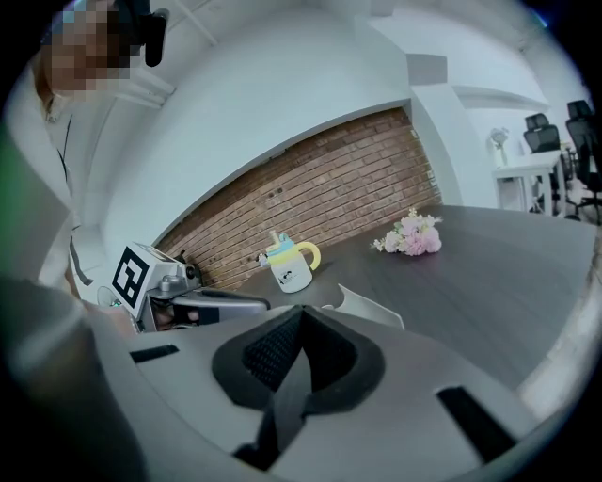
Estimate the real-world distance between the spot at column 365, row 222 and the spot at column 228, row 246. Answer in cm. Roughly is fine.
About 106 cm.
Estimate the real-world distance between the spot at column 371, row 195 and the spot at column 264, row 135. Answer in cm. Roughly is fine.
About 77 cm.
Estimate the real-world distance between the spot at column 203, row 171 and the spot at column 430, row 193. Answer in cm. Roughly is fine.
About 161 cm.
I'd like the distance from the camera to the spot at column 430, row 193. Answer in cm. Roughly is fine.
About 76 cm.
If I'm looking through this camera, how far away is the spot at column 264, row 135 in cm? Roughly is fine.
About 74 cm.
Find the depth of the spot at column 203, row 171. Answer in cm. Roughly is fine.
About 85 cm.
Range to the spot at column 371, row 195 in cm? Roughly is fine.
About 84 cm.
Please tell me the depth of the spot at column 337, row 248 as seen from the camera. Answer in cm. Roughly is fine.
About 70 cm.
